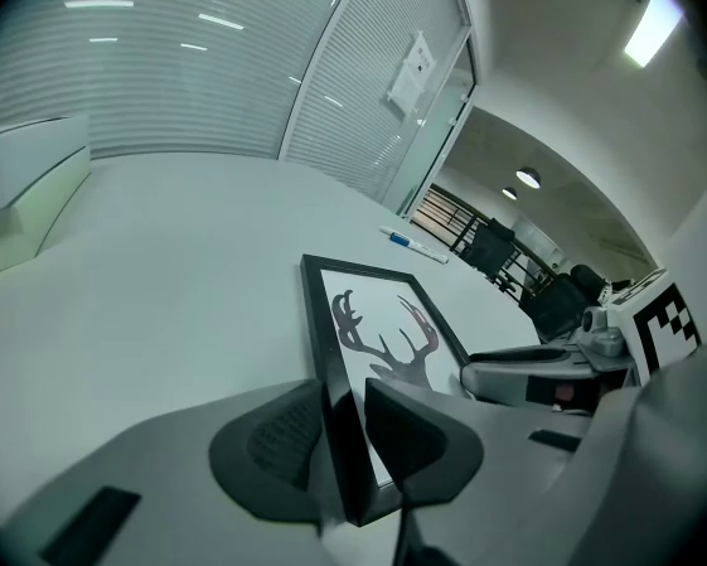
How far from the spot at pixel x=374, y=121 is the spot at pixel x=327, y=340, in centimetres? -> 126.0 centimetres
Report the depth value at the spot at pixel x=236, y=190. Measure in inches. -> 11.1 inches
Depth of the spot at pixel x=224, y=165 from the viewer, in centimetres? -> 38.3 centimetres
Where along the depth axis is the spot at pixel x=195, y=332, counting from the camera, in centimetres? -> 9.6 centimetres
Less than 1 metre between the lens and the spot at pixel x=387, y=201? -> No
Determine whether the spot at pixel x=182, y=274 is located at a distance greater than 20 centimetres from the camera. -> No
